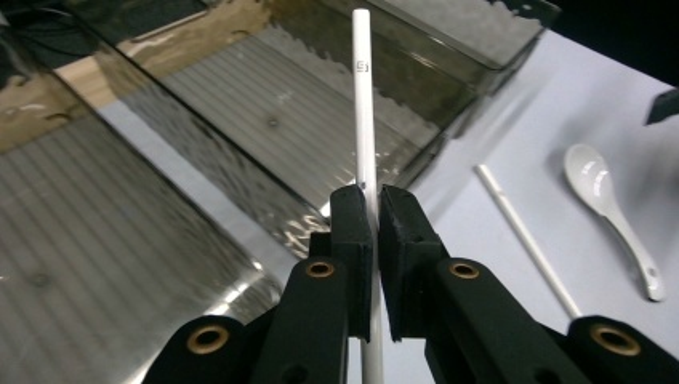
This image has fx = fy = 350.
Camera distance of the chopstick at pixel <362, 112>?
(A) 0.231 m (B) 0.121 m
(B) 0.121 m
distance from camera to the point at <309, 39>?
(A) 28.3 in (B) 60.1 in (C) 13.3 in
(C) 13.3 in
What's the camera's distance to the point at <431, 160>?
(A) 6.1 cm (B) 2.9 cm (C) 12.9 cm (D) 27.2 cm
(D) 27.2 cm
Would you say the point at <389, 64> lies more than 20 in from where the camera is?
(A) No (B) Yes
(A) No
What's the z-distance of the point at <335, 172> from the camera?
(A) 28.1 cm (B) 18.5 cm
(A) 28.1 cm
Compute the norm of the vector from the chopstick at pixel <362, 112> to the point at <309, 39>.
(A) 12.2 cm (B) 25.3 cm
(B) 25.3 cm
